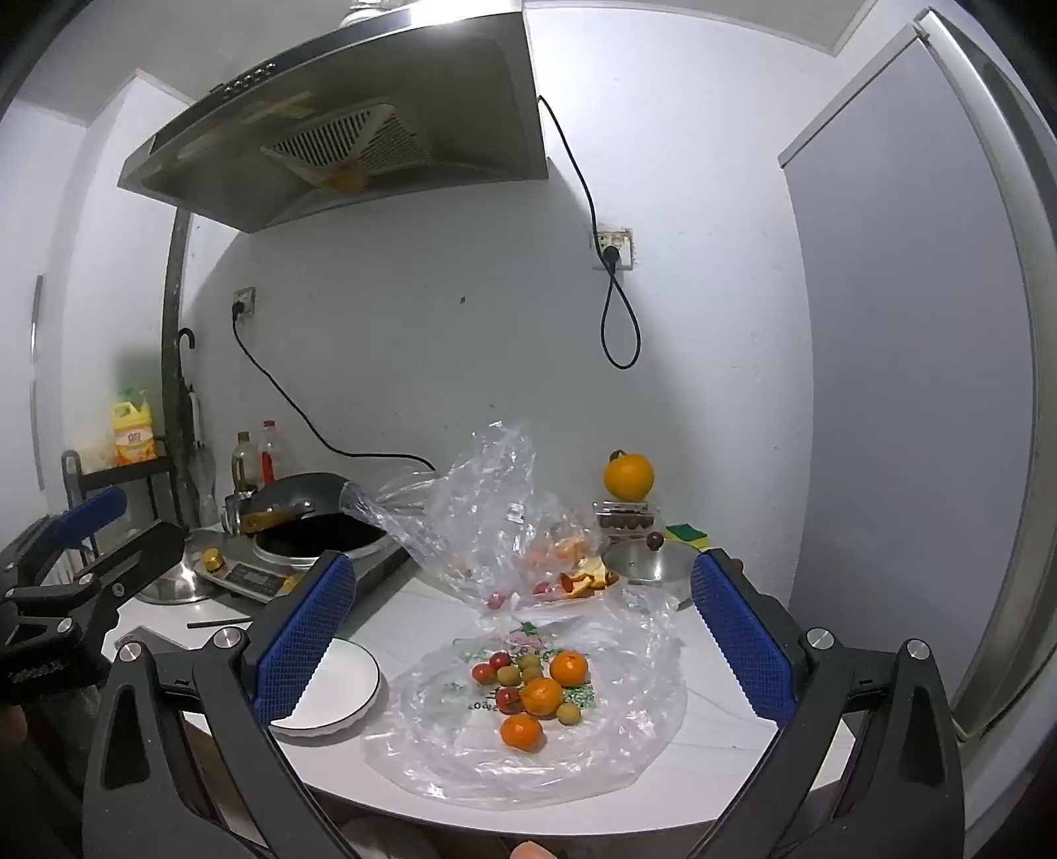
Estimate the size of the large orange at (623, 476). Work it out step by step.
Physical size: about 9.4 cm
Edges: (604, 473), (653, 481)
Apparent size = sqrt((653 - 604)^2 + (481 - 473)^2) = 50 px
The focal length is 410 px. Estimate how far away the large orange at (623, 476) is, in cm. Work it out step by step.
Depth = focal length * physical size / apparent size = 410 * 9.4 / 50 = 77.1 cm
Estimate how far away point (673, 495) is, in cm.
84.9
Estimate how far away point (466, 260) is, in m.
0.847
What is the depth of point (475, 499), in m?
0.597
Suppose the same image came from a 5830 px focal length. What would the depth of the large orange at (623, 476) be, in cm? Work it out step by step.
Depth = focal length * physical size / apparent size = 5830 * 9.4 / 50 = 1096.0 cm
